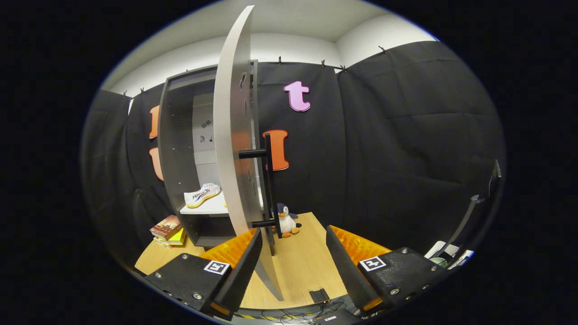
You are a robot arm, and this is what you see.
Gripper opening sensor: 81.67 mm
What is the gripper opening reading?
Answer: 81.67 mm
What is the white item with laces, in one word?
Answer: Shoe
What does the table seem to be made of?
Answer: The table seems to be made of wood.
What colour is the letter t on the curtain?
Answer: The letter t is pink.
From the camera, how far is the spot at column 308, row 86 (centimeters)? No need to be exact. Reply in plain English.
Answer: Measured from the camera, the spot at column 308, row 86 is 96 centimeters away.
